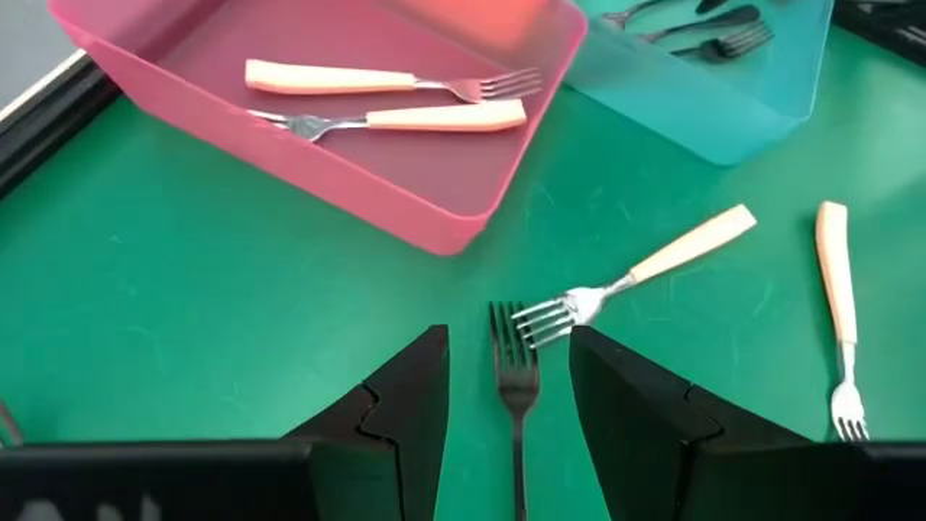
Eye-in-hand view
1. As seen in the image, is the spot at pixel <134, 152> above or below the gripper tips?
The spot at pixel <134, 152> appears above the gripper tips in the image.
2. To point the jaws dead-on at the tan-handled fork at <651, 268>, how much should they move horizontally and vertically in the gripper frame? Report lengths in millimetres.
To center the tan-handled fork at <651, 268> on the tool axis, the gripper moves 112 mm right and 54 mm down.
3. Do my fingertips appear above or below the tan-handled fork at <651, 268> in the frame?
The fingertips appear below the tan-handled fork at <651, 268> in the frame.
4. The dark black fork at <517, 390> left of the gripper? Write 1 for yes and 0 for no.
0
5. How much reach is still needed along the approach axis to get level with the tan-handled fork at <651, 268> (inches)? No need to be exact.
Roughly 8 in.
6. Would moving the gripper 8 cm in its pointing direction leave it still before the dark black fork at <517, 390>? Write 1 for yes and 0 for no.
1
